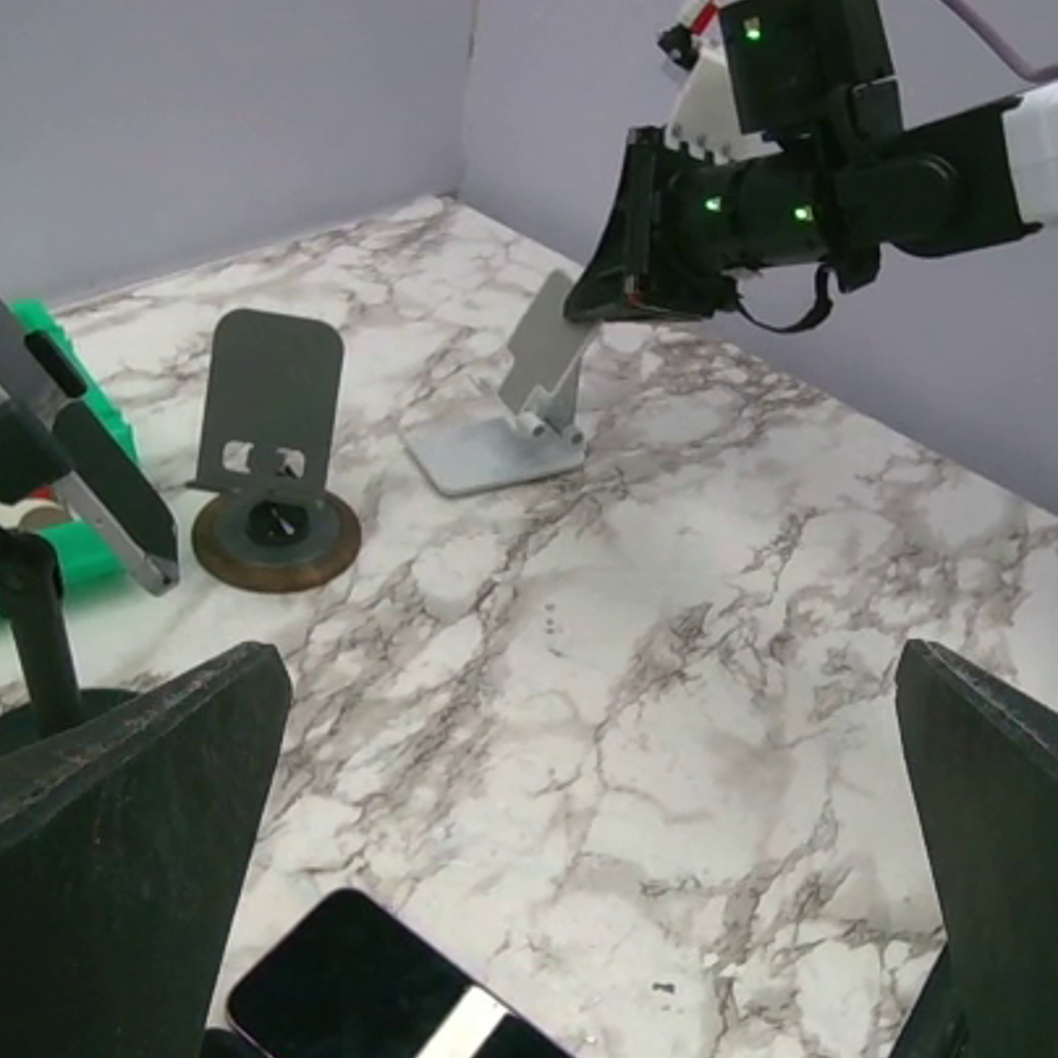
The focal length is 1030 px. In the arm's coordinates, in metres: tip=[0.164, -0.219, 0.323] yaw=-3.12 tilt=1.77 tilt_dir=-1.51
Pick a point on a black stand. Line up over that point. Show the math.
Black stand: pixel (3, 451)
Spot straight below the gripper: below the image
Gap right in the image ≈ -0.158 m
Gap up in the image ≈ 0.135 m
Image right, in the arm's axes = (cos(yaw), sin(yaw)) = (cos(-3.12), sin(-3.12)) = (-1.000, -0.022)
Image up, in the arm's axes = (-sin(yaw), cos(yaw)) = (0.022, -1.000)
Move = gap right * image right + gap up * image up = -0.158 * (-1.000, -0.022) + 0.135 * (0.022, -1.000) = (0.161, -0.132) m
Goal = tip + move = (0.164, -0.219) + (0.161, -0.132) = (0.325, -0.351) m
Length of the move = sqrt(0.161^2 + (-0.132)^2) = 0.208 m
Lined up already (within 0.02 m)? 0.208 >= 0.02, so no
